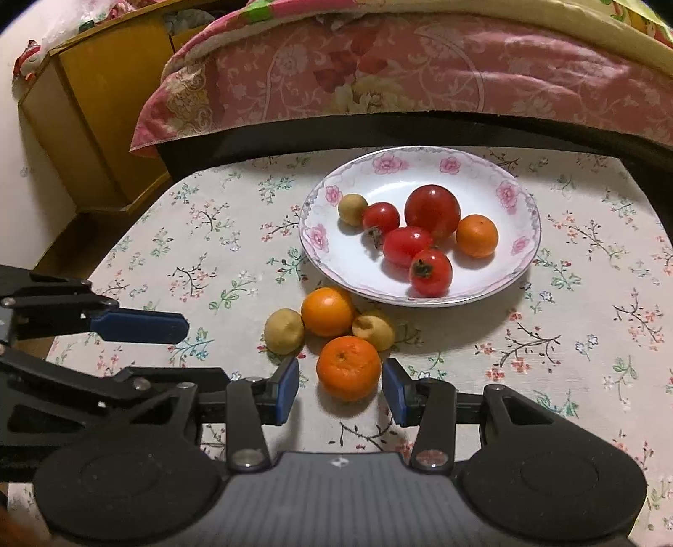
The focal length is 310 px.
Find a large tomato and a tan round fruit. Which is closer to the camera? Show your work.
Large tomato: pixel (432, 210), depth ≈ 20.9 cm
Tan round fruit: pixel (352, 208), depth ≈ 24.3 cm
Compare the depths: 20.9 < 24.3
Closer: large tomato
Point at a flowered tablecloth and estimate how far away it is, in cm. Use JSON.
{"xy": [567, 336], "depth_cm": 16.8}
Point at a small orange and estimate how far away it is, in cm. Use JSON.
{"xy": [476, 235], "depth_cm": 20.0}
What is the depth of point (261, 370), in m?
0.20
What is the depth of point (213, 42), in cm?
27.9
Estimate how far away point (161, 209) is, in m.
0.35
